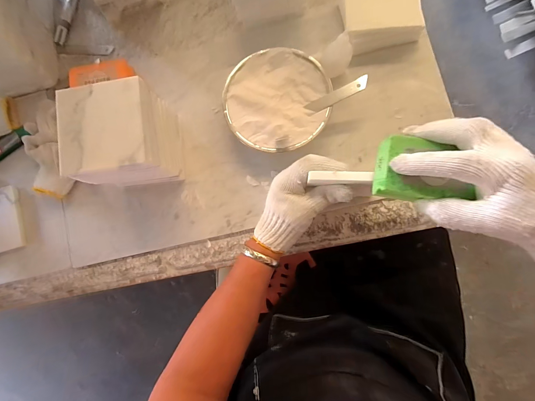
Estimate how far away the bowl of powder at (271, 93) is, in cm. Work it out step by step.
Opposite edges: (223, 89), (333, 88)
Actual size ≈ 16.0 cm
Apparent size = sqrt((333 - 223)^2 + (89 - 88)^2) = 110 px
Focal length ≈ 280 px
Distance = focal length * actual size / apparent size = 280 * 16.0 / 110 = 40.7 cm
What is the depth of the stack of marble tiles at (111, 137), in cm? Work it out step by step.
Opposite edges: (57, 131), (180, 131)
Actual size ≈ 16.5 cm
Apparent size = 180 - 57 = 123 px
Distance = focal length * actual size / apparent size = 280 * 16.5 / 123 = 37.6 cm
